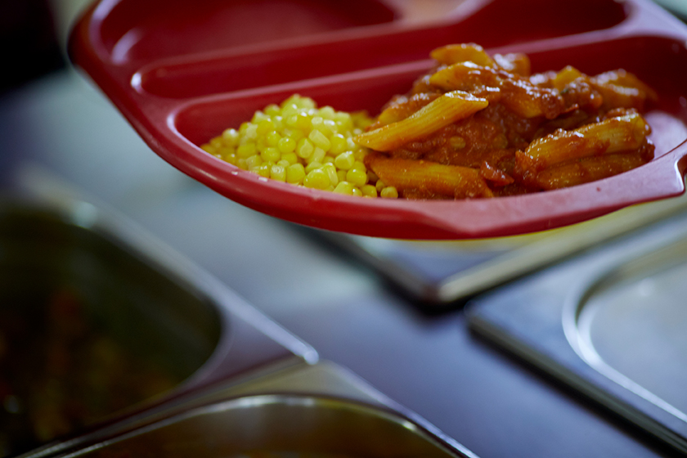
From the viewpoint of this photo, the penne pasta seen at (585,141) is 15 inches away.
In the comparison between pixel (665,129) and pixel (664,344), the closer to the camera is pixel (665,129).
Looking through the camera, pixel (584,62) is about 18 inches away.
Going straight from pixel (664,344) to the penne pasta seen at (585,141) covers 7 inches.
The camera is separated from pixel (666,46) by 18 inches.
